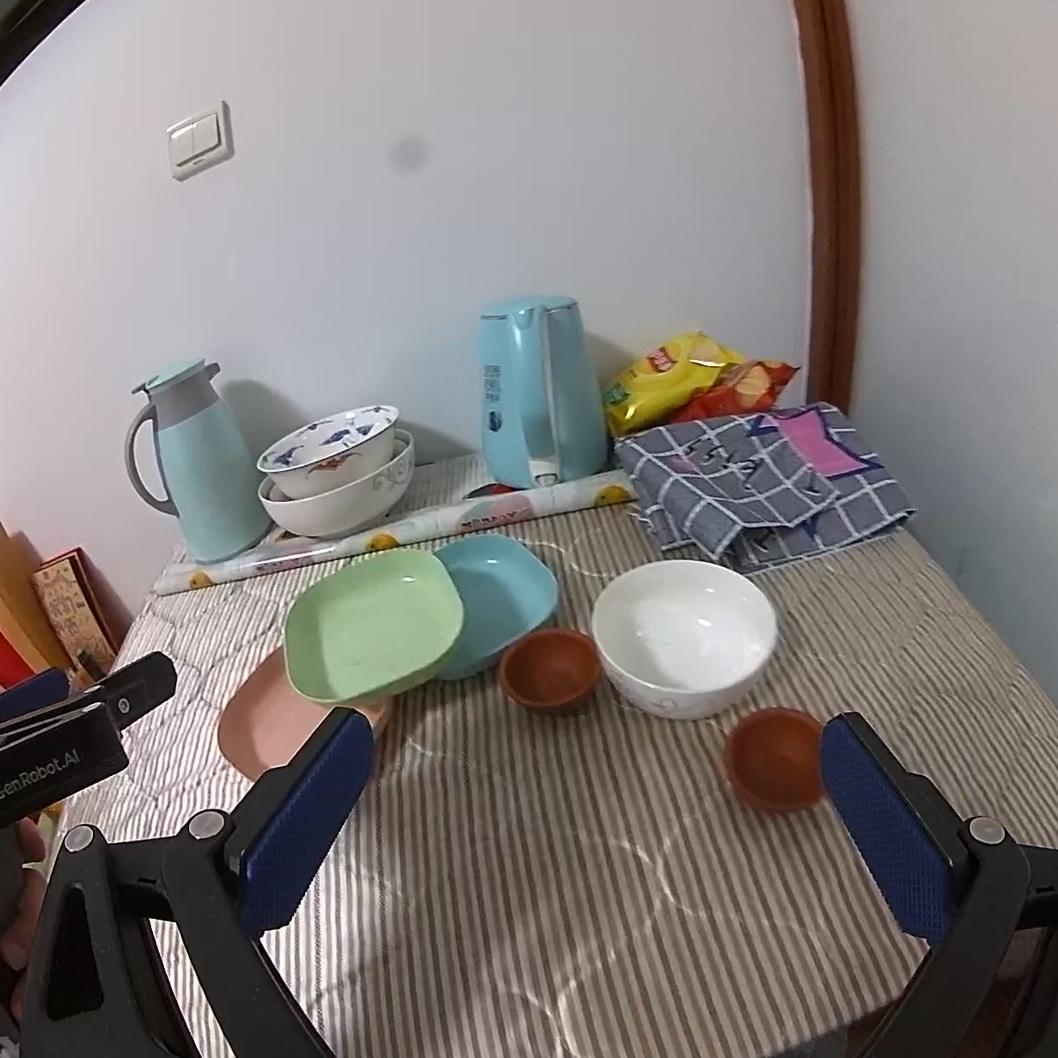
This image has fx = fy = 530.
The direct distance between the snack bag at column 679, row 370 and the white bowl at column 683, row 634 works out to 14.0 inches.
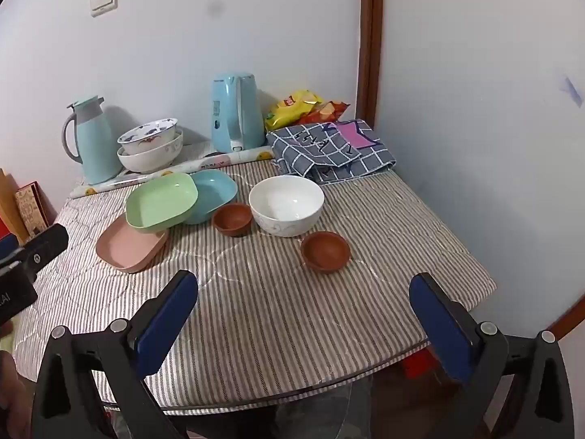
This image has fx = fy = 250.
The direct distance between the snack bag at column 302, row 101 and the electric kettle at column 236, row 129 works out to 8.7 inches.
